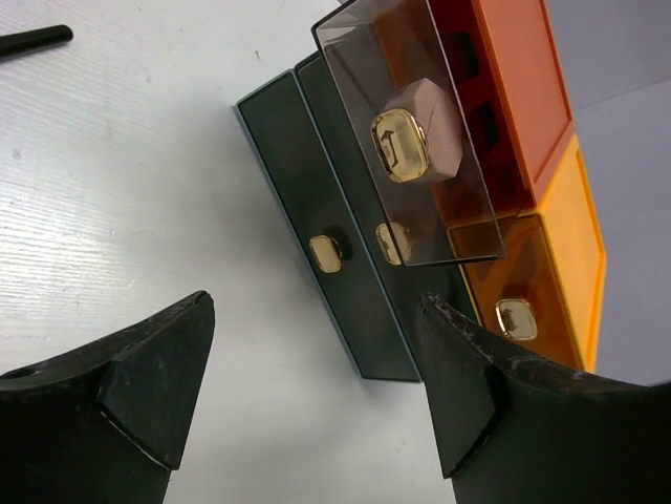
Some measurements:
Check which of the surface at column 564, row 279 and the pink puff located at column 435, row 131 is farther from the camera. surface at column 564, row 279
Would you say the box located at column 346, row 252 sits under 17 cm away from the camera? no
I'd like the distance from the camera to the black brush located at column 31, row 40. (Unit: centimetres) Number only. 26.5
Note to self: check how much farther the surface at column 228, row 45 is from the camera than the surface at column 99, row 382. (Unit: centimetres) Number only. 32.4
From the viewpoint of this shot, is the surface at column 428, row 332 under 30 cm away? yes
